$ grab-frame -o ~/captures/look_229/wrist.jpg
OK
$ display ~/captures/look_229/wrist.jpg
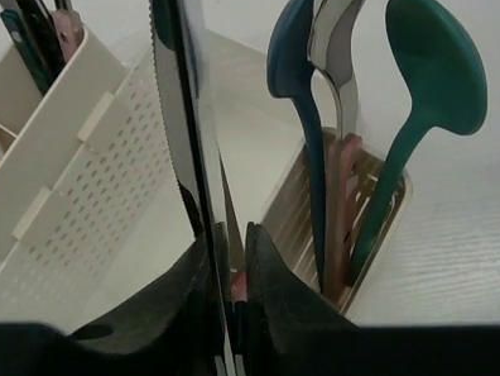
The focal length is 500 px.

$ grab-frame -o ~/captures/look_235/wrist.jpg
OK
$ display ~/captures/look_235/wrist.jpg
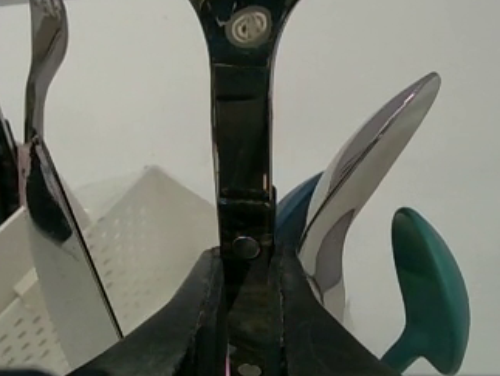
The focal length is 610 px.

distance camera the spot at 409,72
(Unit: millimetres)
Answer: The camera is separated from the spot at 409,72 by 452 mm.
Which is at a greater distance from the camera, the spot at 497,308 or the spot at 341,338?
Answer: Of the two, the spot at 497,308 and the spot at 341,338, the farther is the spot at 497,308.
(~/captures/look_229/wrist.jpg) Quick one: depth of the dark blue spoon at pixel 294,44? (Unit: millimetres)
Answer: The dark blue spoon at pixel 294,44 is at a depth of 149 mm.
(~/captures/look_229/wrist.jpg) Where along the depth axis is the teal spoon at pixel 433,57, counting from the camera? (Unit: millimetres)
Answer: From the lens, the teal spoon at pixel 433,57 is about 131 mm away.
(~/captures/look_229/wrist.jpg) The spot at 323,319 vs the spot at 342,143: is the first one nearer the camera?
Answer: yes
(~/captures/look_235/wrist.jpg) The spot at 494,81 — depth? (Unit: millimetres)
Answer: Measured from the camera, the spot at 494,81 is 437 mm away.
